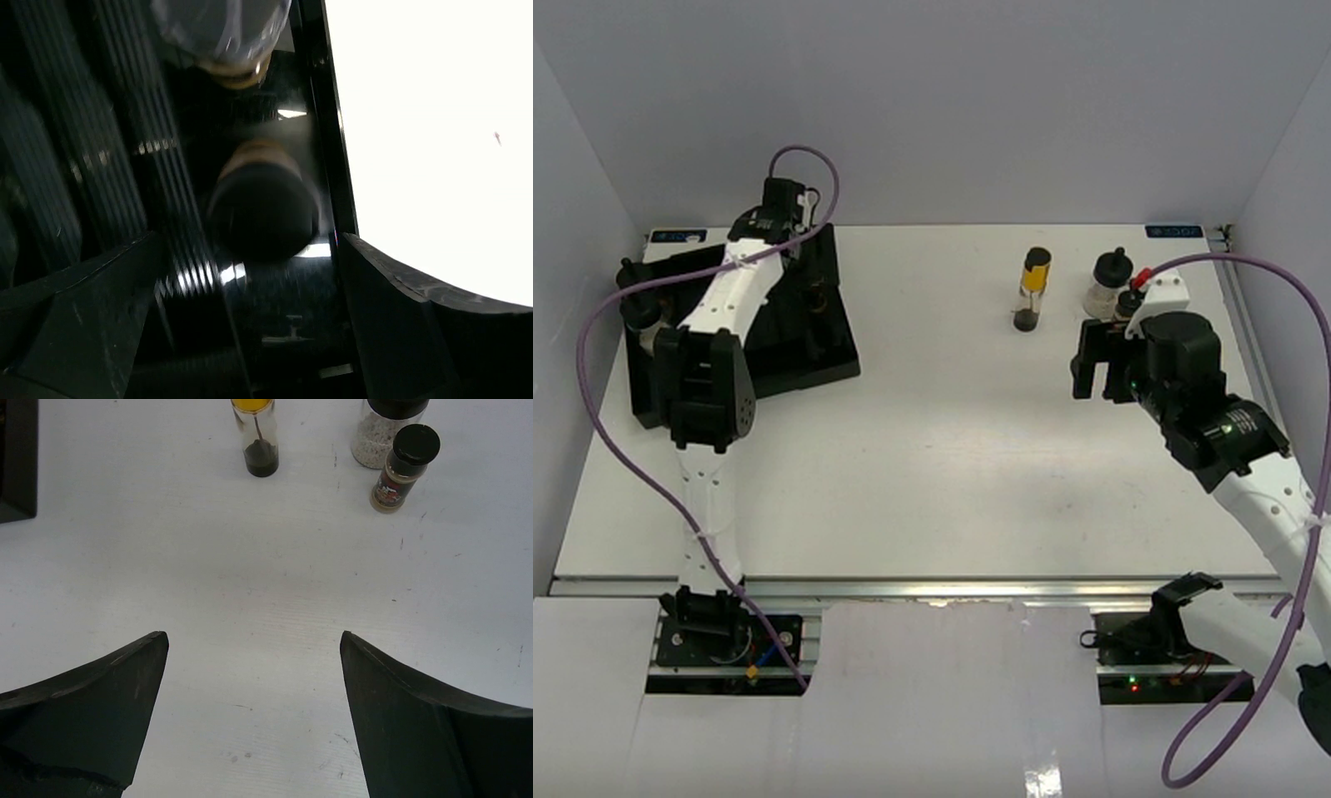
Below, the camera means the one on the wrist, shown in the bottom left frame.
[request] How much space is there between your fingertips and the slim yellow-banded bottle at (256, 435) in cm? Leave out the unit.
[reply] 27.3
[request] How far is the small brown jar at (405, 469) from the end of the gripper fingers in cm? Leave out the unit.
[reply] 25.2
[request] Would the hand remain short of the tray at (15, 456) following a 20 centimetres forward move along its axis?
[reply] Yep
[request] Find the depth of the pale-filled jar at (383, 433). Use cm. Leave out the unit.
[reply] 34.3
